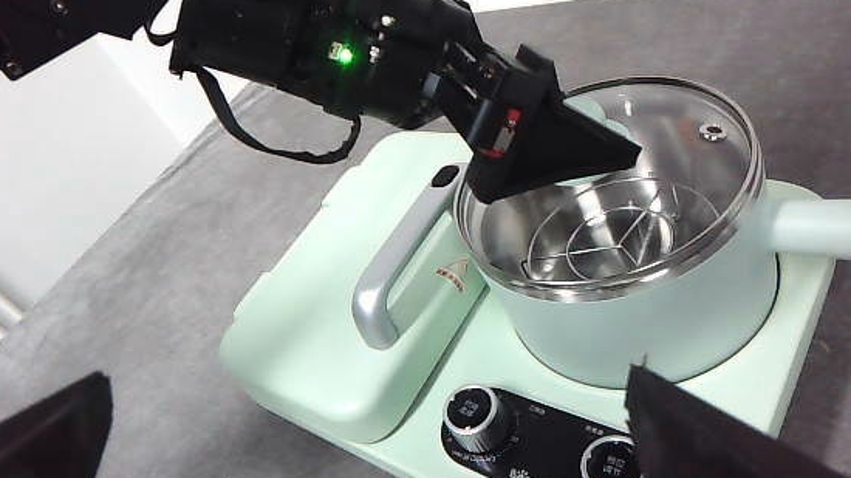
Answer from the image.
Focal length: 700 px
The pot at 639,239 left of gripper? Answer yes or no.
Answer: no
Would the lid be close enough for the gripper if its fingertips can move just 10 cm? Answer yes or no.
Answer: no
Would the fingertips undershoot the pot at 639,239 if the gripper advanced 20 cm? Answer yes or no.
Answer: yes
